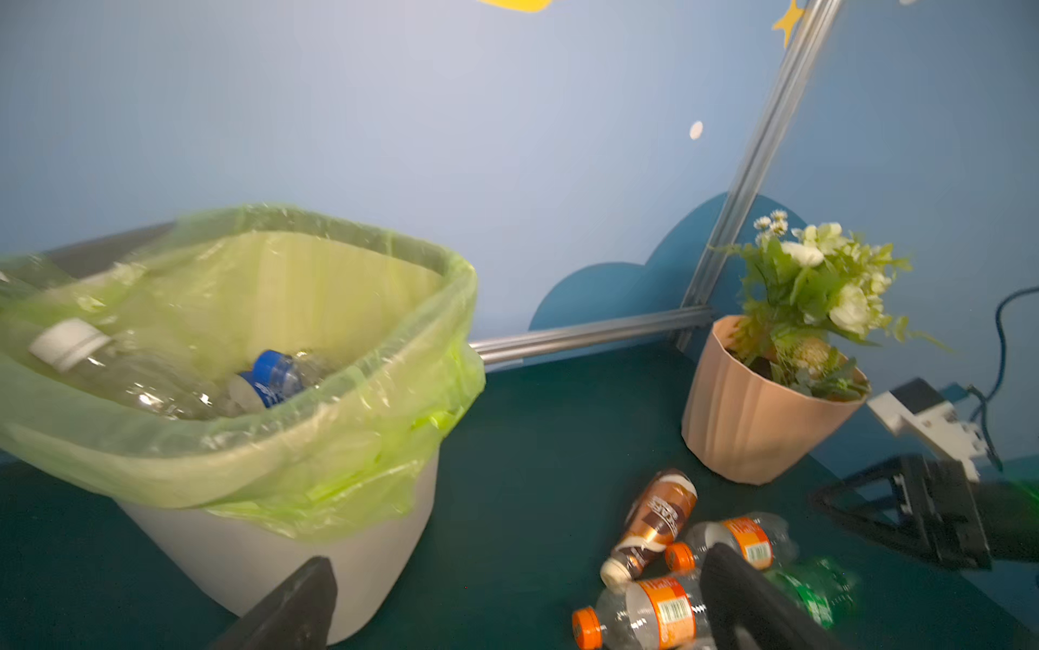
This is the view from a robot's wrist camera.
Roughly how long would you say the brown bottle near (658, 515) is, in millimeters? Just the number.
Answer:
157
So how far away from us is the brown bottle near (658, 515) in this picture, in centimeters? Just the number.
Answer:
42.7
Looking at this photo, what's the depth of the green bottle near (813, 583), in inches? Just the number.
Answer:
15.6
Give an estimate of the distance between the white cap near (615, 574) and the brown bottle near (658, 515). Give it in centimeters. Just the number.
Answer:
8.2
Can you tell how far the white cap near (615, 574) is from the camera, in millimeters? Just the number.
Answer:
396
